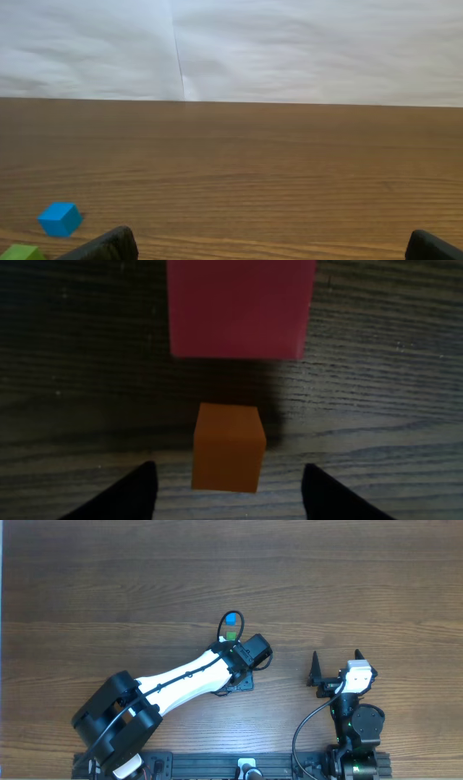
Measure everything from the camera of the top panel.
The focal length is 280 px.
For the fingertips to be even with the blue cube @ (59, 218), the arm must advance 16.1 centimeters.
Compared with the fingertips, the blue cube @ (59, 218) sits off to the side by 23.3 centimeters left.
